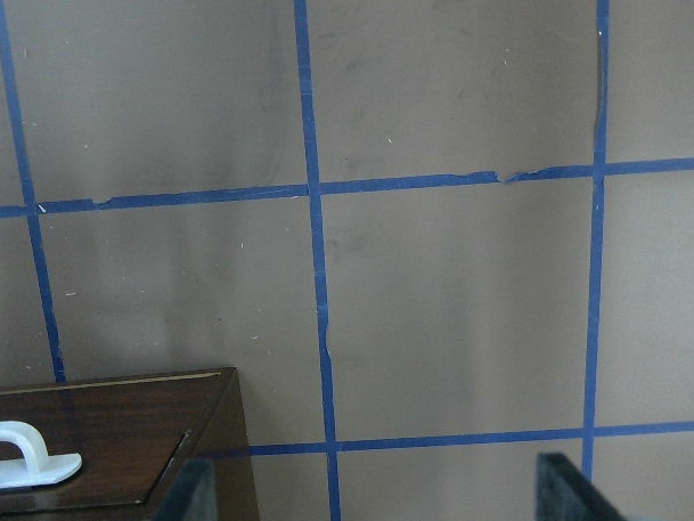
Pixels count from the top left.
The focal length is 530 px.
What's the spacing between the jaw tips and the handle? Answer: 255 millimeters
